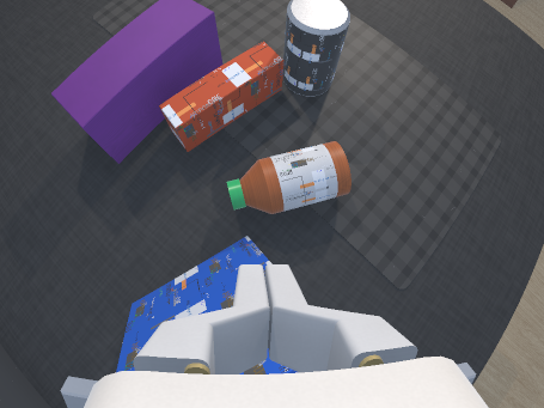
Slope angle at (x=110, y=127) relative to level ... 90 degrees
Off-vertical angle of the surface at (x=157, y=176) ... 90 degrees
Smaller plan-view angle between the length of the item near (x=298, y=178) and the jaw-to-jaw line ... 14 degrees
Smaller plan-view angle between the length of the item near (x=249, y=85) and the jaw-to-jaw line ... 36 degrees
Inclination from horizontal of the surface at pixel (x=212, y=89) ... 0 degrees
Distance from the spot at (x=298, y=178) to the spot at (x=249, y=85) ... 119 mm
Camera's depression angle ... 75 degrees
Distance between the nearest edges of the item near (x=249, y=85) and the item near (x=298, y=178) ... 68 mm
